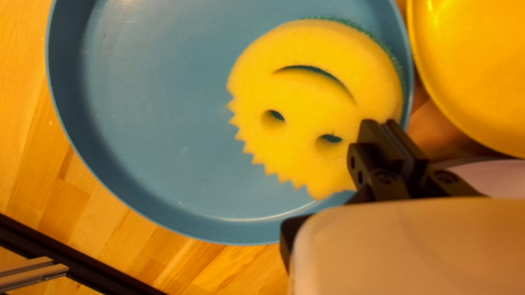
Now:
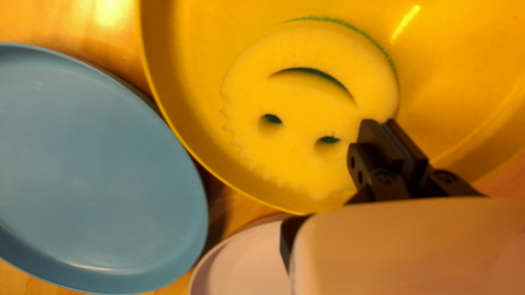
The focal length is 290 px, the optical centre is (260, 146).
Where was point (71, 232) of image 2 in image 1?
[194, 169]
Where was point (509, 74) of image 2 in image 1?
out of view
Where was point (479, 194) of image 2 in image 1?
on the gripper
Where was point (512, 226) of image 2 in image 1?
on the gripper
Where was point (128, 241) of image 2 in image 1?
[259, 184]
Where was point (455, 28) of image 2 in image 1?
out of view
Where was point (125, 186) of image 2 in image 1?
hidden
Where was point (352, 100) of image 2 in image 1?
moved
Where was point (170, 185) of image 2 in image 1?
hidden
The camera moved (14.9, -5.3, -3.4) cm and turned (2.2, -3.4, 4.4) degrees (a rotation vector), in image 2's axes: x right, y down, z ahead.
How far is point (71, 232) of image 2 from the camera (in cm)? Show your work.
Match in image 1: (194, 169)
Lens distortion: small
Corrected for the turn = (194, 169) rotated by (-2.2, 3.4, -4.4) degrees = (214, 184)
Parallax in x = 214 - 71 = 143 px
Pixels from centre = 214 - 260 = -46 px
Depth = (focal length × move right - pixels from centre × move ahead) / parallax = (290 × 14.9 - (-46) × (-3.4)) / 143 = (4321 - 156.4) / 143 = 4164.6 / 143 = 29.1 cm
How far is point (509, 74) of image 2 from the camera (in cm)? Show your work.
Match in image 1: out of view, so can't triangulate
Depth ≈ 17.7 cm
